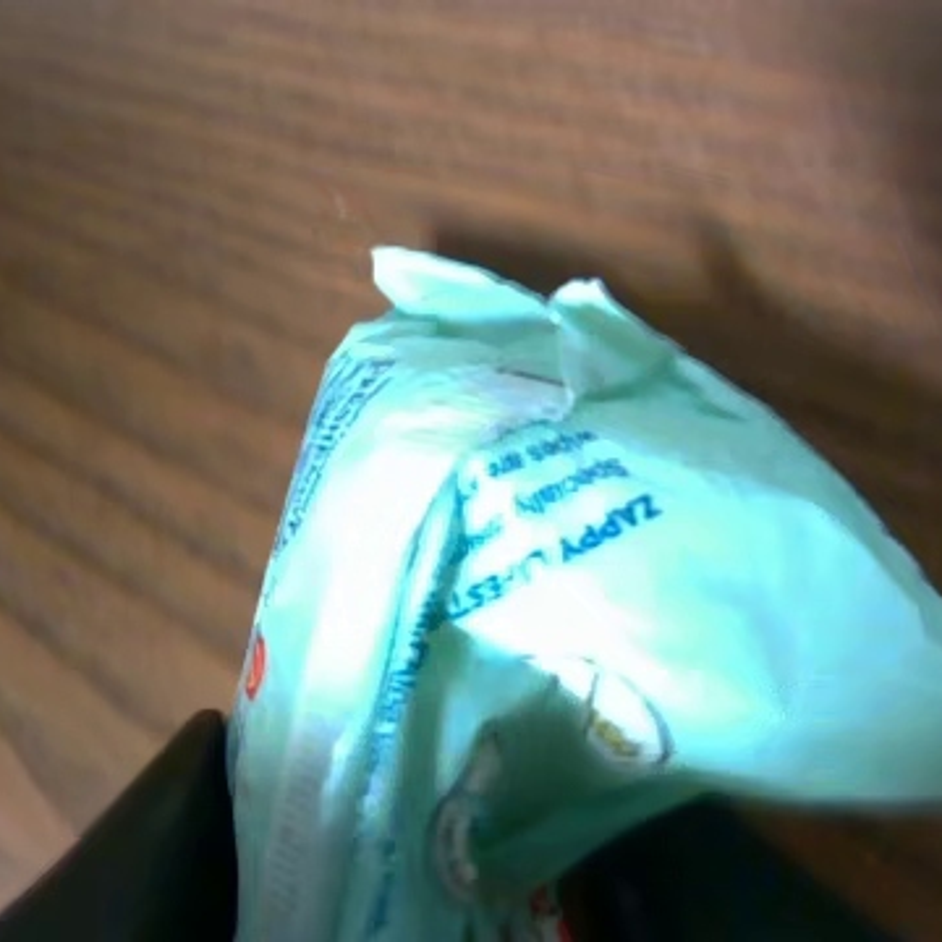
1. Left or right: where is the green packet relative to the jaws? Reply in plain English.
The green packet lies to the gripper's right.
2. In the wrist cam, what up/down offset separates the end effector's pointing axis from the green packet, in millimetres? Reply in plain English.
In the eye-in-hand camera, the up/down gap between the gripper's aim and the green packet is 25 millimeters up.
